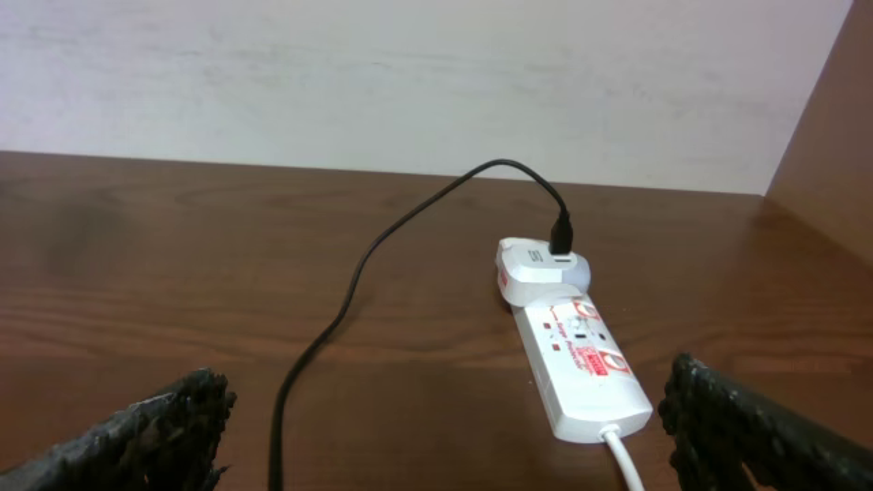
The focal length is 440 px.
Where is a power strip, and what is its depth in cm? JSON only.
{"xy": [592, 394], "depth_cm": 27.5}
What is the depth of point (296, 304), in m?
0.366
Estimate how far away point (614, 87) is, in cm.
57.9
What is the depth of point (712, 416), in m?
0.077
